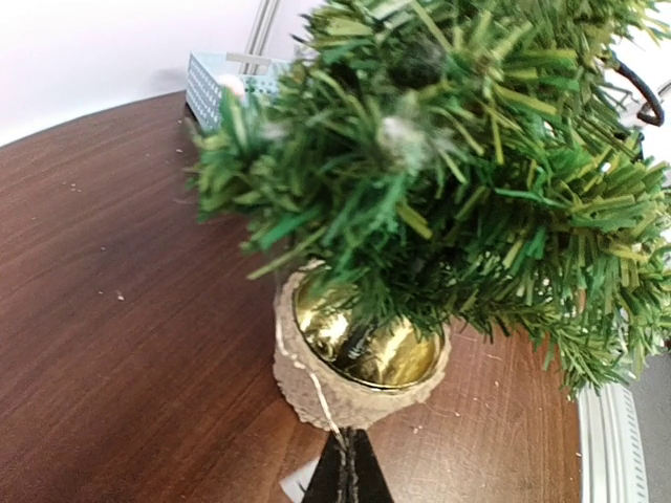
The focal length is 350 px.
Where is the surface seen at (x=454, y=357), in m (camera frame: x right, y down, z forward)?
(0.098, 0.085, 0.297)

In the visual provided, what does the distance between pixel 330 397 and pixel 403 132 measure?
0.140 meters

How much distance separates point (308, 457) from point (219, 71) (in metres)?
0.543

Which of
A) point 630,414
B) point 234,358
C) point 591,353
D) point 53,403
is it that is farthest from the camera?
point 630,414

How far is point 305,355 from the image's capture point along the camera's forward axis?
17.0cm

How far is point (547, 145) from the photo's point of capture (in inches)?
2.96

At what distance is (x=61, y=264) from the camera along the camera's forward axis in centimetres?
20.9

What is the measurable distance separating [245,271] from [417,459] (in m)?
0.195

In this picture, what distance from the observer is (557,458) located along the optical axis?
245mm

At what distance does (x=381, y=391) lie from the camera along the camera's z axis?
0.168m

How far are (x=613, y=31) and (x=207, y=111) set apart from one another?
0.435 metres

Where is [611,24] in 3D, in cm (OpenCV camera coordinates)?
(7.4, -6.6, 6.2)

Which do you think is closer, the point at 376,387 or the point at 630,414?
the point at 376,387

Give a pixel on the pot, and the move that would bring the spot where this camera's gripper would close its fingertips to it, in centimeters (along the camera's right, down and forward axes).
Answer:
(346, 393), offset (0.0, 1.1, 7.3)

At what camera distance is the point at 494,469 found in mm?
222

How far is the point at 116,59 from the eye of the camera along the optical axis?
1.253 ft

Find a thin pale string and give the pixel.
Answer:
(324, 403)

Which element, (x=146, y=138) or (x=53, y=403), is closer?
(x=53, y=403)

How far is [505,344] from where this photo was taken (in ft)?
1.103
